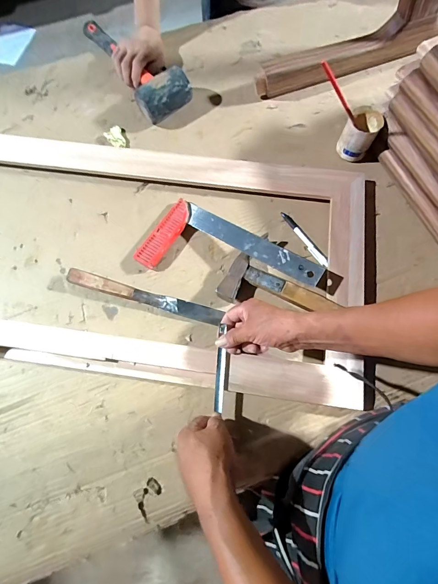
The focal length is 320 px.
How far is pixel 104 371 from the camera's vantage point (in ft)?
1.707

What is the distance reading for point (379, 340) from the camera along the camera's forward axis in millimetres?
401

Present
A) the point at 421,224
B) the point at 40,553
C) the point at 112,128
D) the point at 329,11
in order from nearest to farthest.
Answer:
the point at 40,553, the point at 421,224, the point at 112,128, the point at 329,11

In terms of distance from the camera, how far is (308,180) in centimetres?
60.2

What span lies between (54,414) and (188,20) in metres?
2.336

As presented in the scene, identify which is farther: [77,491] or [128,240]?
[128,240]

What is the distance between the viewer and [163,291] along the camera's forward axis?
56.4 centimetres

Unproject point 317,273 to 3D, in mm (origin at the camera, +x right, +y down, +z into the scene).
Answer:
(159, -29, 512)

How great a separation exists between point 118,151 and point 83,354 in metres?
0.397

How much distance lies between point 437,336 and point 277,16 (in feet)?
2.628

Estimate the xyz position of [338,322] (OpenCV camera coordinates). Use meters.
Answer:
(0.157, 0.040, 0.417)

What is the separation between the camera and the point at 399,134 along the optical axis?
1.853 ft

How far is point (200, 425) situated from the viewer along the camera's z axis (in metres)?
0.441

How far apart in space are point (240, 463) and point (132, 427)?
0.582ft

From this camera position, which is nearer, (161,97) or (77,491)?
(77,491)

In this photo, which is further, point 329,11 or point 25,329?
point 329,11

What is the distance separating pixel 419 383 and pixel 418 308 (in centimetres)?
18.8

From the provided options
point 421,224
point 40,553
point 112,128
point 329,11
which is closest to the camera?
point 40,553

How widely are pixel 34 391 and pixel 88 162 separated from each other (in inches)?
17.05

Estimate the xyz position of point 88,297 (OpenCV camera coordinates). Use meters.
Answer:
(-0.231, 0.009, 0.562)

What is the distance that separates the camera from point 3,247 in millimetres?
592

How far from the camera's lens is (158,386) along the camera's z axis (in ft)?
1.698

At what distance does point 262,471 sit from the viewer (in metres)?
0.479
